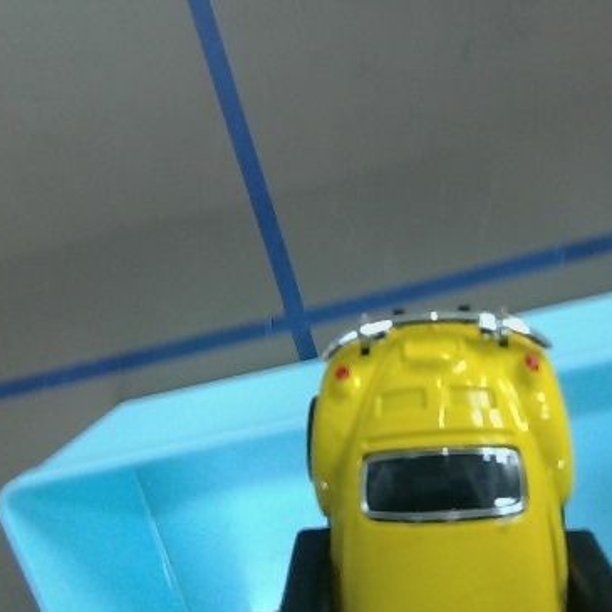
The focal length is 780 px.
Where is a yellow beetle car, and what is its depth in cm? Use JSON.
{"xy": [441, 461], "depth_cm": 13.4}
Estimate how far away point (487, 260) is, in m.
0.385
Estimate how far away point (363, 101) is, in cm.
36.9
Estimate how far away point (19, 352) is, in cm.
41.2
